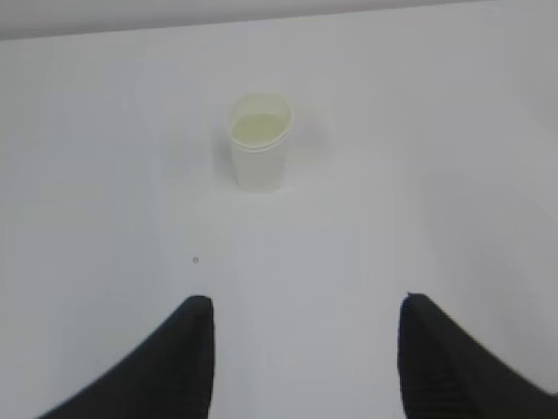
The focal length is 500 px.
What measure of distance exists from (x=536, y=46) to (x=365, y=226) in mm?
405

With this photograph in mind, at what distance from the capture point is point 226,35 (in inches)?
27.65

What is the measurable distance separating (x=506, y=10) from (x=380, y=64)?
240mm

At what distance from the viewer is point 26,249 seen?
1.642ft

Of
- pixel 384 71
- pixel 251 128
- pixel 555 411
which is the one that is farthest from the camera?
pixel 384 71

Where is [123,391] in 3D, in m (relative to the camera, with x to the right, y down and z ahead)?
(-0.024, 0.028, 0.080)

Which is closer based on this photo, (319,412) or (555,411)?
(555,411)

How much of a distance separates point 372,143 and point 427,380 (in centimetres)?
50.4

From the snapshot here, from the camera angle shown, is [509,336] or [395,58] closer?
[509,336]

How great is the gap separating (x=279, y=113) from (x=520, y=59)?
0.379 metres

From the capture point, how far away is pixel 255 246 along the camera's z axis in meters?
0.501

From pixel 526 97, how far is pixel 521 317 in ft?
1.022

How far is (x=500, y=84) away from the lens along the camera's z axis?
644 millimetres

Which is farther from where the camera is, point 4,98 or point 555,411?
point 4,98

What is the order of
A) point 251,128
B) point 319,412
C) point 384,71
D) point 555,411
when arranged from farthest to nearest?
1. point 384,71
2. point 251,128
3. point 319,412
4. point 555,411

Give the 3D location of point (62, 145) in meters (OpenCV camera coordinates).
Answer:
(-0.243, -0.072, 0.579)

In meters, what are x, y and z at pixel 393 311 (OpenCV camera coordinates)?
(0.105, 0.093, 0.461)

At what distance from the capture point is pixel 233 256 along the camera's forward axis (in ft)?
1.624

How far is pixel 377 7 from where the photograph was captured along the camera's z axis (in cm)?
77.7

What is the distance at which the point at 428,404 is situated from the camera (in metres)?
0.097

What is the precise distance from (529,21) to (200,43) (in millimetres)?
477

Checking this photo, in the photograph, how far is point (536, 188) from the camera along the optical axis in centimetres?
54.5

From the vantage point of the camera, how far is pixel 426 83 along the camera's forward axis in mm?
645
